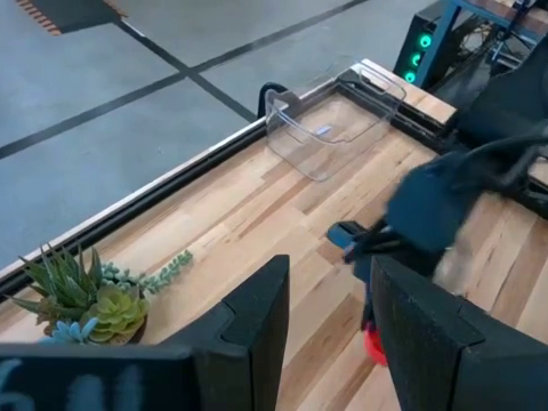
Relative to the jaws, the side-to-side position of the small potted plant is 24.1 centimetres left.
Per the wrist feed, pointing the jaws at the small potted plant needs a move down.
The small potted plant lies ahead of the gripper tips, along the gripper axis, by 24.3 centimetres.
